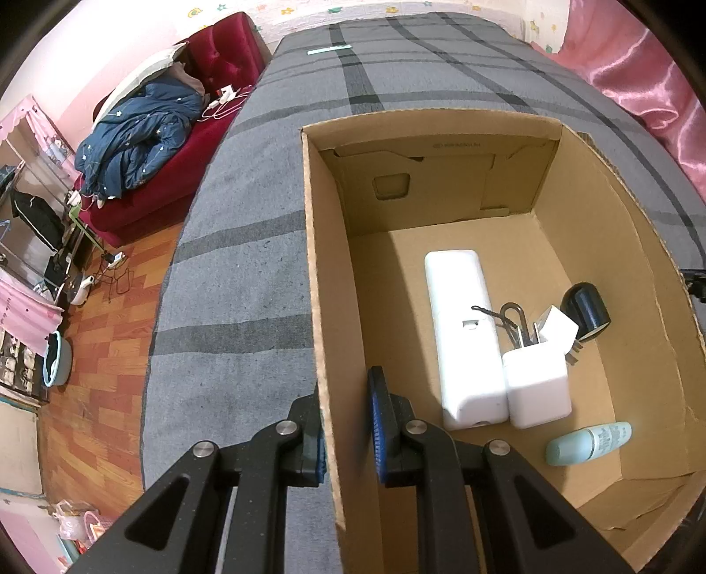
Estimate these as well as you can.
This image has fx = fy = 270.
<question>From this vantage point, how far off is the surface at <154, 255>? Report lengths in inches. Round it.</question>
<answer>47</answer>
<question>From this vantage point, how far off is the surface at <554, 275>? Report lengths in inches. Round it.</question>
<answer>8</answer>
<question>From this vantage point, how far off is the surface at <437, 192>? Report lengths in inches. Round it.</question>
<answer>8</answer>
